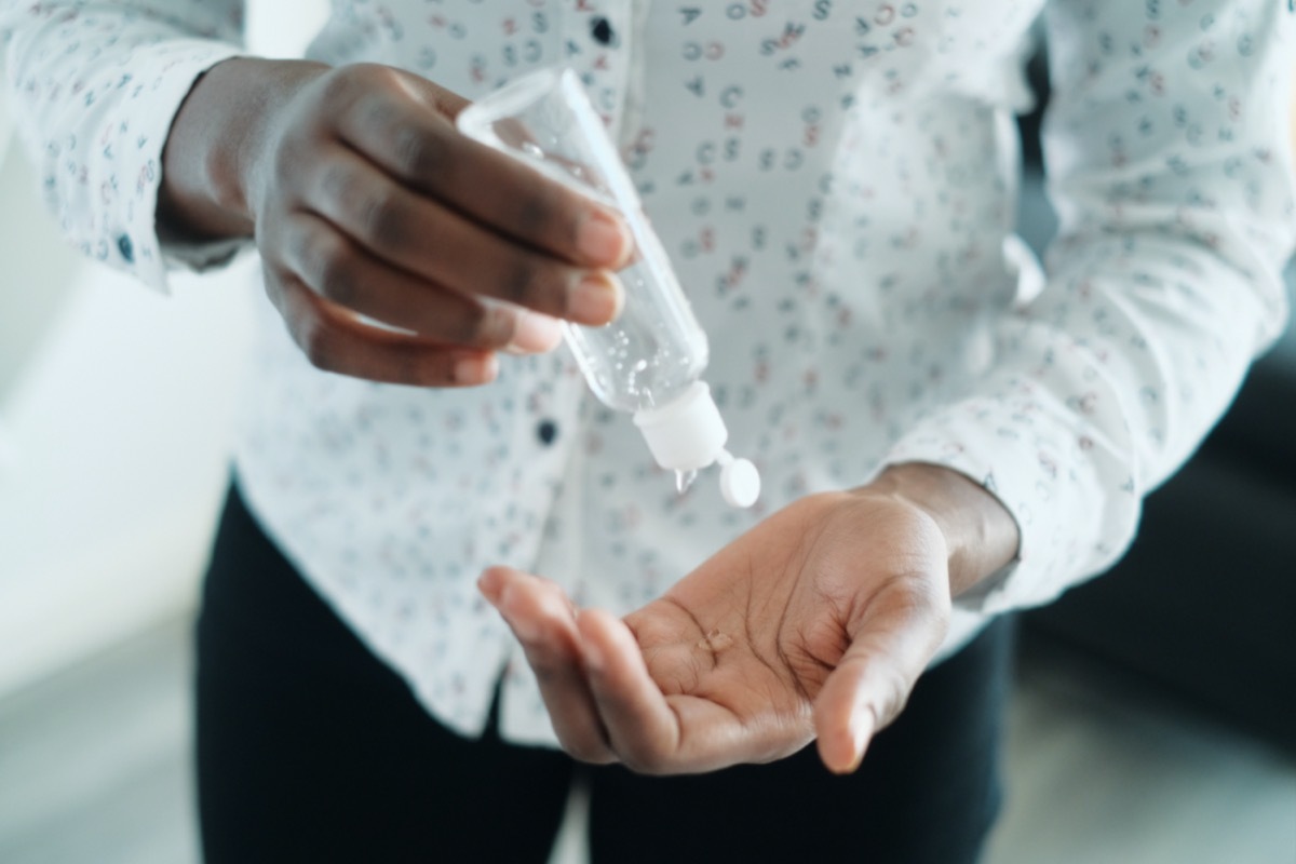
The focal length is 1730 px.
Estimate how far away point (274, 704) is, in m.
0.606
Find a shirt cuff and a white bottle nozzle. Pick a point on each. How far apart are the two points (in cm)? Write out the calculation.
Shirt cuff: pixel (1031, 489), depth ≈ 51.1 cm
White bottle nozzle: pixel (698, 443), depth ≈ 46.4 cm
Offset in the image plane ≈ 10.1 cm
Depth offset = 51.1 − 46.4 = 4.7 cm
Total distance = √(offset in the image plane² + depth offset²) = √(10.1² + 4.7²) = 11.1 cm
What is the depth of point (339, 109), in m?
0.394
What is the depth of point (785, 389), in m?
0.577
